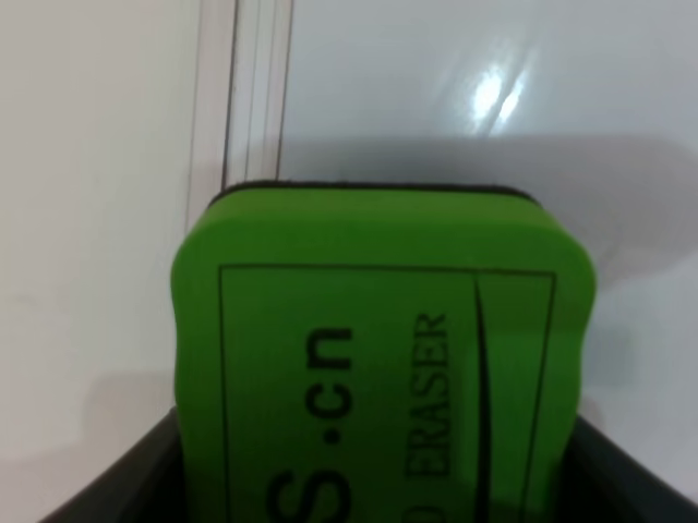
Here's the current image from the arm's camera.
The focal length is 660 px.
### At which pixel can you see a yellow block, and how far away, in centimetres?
There isn't a yellow block in this view.

### Please compute the straight-line distance between the spot at pixel (687, 236) and the spot at pixel (502, 312). (in centimetres)
7.4 centimeters

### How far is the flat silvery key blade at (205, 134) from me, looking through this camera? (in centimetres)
I can't see the flat silvery key blade here.

### Locate the small bright green eraser block and estimate the distance from the camera (centimetres).
(381, 361), 9.0 centimeters

